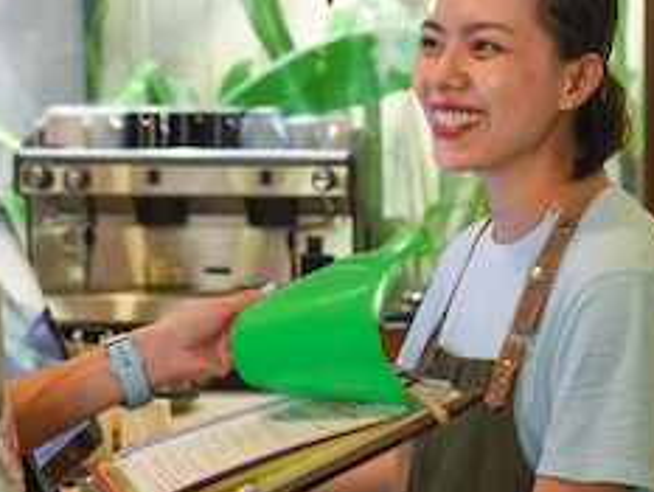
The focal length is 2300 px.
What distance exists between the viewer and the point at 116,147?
16.9ft

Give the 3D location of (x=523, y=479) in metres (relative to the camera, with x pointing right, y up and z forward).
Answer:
(0.18, -0.21, 2.13)

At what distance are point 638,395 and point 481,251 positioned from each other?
0.31 metres

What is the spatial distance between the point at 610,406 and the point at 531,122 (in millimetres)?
314

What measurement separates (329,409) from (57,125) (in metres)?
3.32

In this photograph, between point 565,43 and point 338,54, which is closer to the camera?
point 565,43

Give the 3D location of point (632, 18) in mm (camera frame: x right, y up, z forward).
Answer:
(703, 522, 5258)

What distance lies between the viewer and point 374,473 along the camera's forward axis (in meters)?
2.38

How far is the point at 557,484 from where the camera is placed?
2005 millimetres

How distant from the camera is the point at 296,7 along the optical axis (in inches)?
213

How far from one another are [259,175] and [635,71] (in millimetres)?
951

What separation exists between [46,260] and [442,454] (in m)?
2.96

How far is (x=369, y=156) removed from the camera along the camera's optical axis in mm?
5321

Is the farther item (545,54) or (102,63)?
(102,63)

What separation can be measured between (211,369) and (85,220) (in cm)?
290

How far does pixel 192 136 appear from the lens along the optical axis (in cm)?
514

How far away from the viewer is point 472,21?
217 cm

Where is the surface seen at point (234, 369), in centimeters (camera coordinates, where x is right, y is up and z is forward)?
(-9, -12, 219)

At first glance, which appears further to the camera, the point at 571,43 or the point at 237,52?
the point at 237,52

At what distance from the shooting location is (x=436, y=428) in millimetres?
2093

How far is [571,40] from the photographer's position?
2180mm
